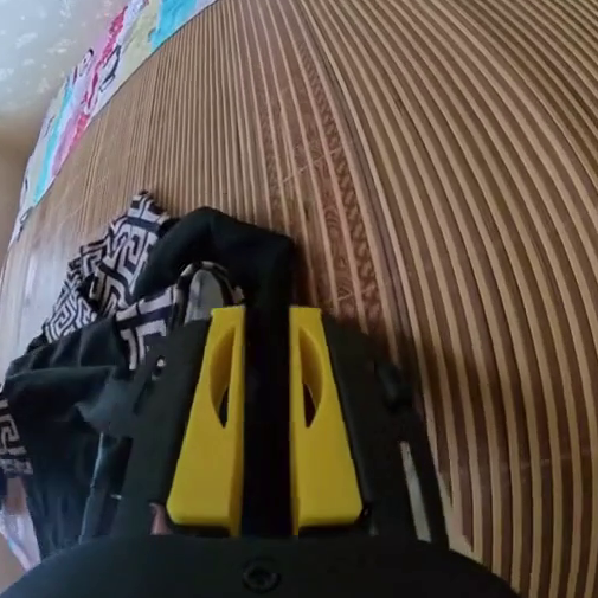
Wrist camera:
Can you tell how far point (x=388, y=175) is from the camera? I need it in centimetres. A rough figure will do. 15 centimetres
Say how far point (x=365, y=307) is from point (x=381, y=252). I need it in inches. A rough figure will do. 1 inch
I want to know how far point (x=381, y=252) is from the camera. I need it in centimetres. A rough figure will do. 15 centimetres
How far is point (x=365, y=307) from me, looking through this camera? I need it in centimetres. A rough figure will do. 15 centimetres
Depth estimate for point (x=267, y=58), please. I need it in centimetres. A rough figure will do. 23 centimetres
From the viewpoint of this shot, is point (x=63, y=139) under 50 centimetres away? No
